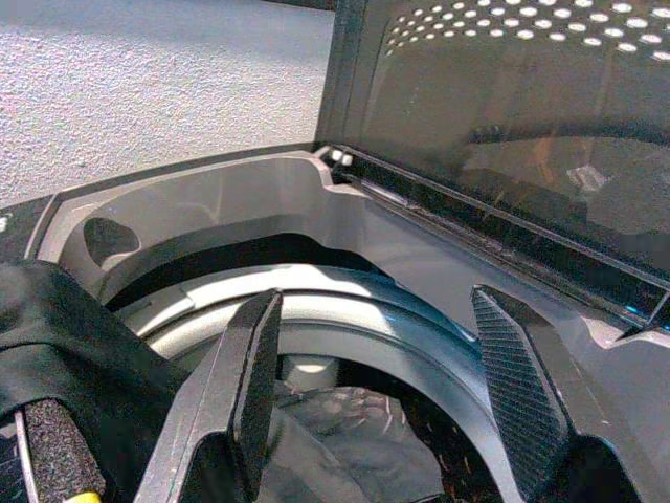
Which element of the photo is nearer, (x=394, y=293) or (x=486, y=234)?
(x=486, y=234)

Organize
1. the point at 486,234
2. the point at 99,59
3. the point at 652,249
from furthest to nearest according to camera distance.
the point at 99,59
the point at 486,234
the point at 652,249

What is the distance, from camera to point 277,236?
0.453 m

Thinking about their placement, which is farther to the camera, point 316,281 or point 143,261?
point 316,281

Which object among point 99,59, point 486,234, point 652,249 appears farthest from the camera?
point 99,59

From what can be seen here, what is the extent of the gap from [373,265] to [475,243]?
5.78 inches

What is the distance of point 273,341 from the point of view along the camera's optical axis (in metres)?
0.102

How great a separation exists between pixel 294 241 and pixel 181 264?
0.395 ft

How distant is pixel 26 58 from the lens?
37.8 cm

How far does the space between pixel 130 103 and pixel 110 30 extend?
0.074 m

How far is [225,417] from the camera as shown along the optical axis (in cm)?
6.9

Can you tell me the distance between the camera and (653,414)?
0.230 meters

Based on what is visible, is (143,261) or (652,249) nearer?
(652,249)

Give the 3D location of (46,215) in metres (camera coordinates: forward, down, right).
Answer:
(0.326, -0.024, -0.226)

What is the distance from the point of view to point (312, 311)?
45.0 centimetres

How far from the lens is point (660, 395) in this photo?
8.87 inches

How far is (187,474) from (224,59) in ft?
1.608

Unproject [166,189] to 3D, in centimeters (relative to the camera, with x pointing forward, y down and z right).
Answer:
(39.6, -5.4, -15.9)

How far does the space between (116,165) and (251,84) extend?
171mm

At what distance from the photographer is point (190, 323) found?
40.1cm

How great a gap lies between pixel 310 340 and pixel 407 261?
0.164 metres

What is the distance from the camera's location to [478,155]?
0.339 meters

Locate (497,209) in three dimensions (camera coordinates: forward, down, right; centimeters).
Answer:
(32.8, -2.9, 12.7)
